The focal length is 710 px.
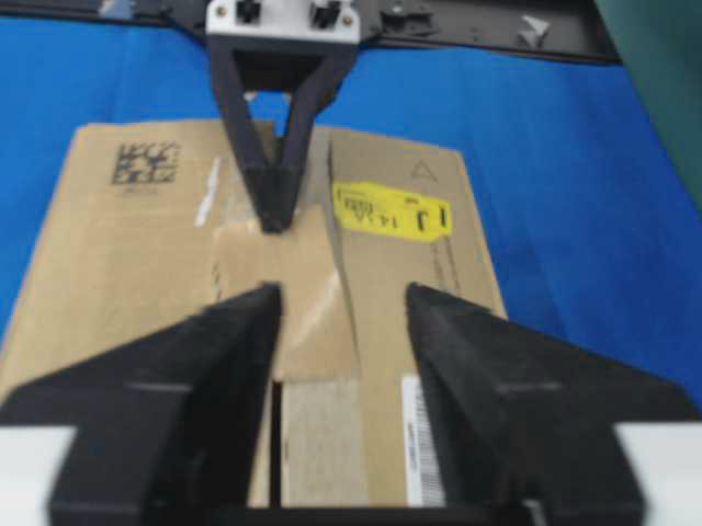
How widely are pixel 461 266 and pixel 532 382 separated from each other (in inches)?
9.45

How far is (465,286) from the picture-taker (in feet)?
1.077

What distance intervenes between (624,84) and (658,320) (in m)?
0.303

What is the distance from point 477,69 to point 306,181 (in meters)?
0.376

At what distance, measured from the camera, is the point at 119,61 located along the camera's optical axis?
604mm

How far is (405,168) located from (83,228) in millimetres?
165

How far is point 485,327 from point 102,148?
284 millimetres

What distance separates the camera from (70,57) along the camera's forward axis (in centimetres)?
59.9

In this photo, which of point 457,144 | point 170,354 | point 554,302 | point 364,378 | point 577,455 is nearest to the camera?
point 577,455

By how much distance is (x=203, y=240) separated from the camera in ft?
1.032

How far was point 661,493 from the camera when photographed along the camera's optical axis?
0.258 feet

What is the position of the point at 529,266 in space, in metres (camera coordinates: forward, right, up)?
(0.495, 0.127, 0.004)

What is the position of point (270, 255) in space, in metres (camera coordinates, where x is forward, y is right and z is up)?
(0.311, -0.033, 0.007)

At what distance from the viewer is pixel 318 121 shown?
58.0cm

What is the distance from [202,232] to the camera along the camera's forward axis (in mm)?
318

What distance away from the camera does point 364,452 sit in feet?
0.849

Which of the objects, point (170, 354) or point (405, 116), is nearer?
point (170, 354)

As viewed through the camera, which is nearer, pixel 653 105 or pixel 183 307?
pixel 183 307

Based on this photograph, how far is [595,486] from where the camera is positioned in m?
0.080

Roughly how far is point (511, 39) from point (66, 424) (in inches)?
28.42

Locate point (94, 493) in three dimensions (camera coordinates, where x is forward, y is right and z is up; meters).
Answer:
(0.080, -0.028, -0.025)

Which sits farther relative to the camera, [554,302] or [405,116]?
[405,116]

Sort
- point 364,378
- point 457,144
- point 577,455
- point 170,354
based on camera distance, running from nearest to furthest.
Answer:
1. point 577,455
2. point 170,354
3. point 364,378
4. point 457,144
